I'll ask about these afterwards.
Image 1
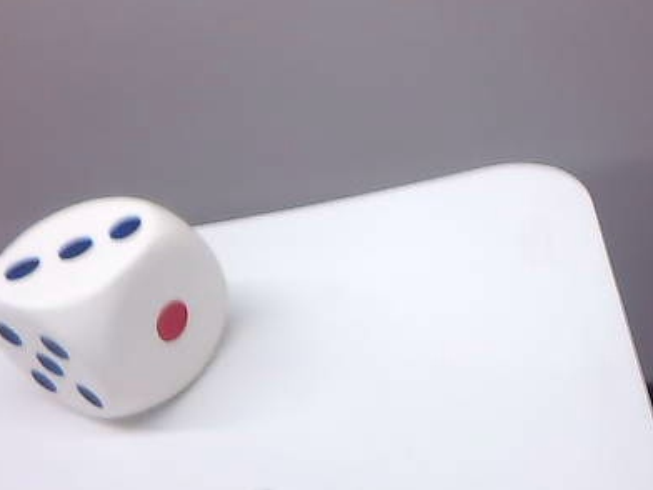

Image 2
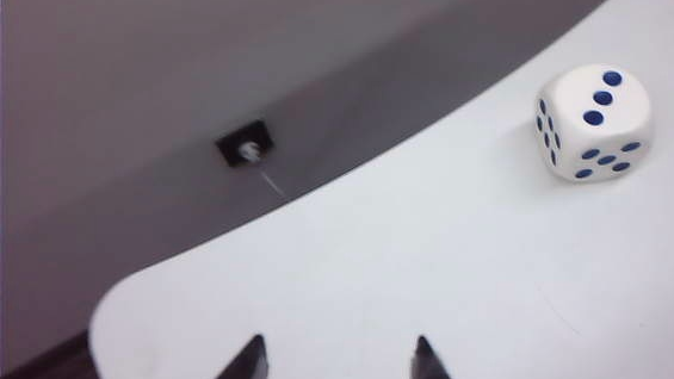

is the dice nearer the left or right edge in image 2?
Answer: Right.
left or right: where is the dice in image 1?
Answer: Left.
